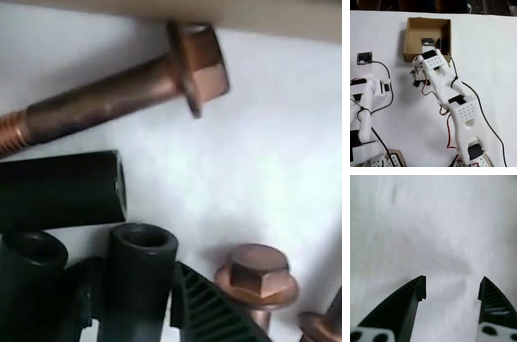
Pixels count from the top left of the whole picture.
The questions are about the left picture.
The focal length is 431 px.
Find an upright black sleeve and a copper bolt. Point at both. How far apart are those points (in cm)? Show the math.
Upright black sleeve: at (135, 291), depth ≈ 12.3 cm
Copper bolt: at (91, 101), depth ≈ 11.2 cm
Difference across the image ≈ 5.3 cm
Depth difference = 12.3 - 11.2 = 1.1 cm
Total distance = sqrt(difference across the image^2 + depth difference^2) = sqrt(5.3^2 + 1.1^2) = 5.4 cm
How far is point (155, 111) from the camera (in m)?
0.121
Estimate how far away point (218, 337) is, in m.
0.099
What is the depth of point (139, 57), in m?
0.116
